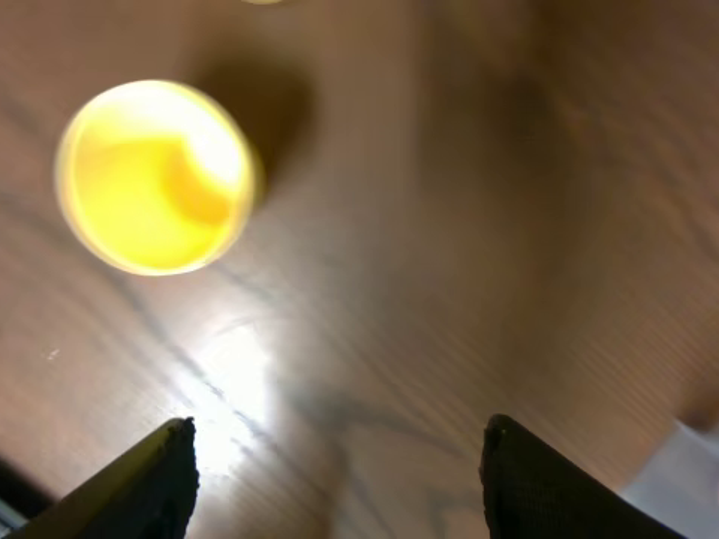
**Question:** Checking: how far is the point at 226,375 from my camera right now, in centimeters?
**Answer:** That's 29.5 cm.

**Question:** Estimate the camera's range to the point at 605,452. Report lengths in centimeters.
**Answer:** The depth is 30.8 cm.

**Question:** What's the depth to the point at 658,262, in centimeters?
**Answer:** About 28.9 cm.

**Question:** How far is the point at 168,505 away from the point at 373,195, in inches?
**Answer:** Estimated: 9.0 in.

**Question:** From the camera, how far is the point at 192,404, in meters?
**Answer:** I'd say 0.298 m.

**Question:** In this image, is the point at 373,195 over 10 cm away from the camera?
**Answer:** yes

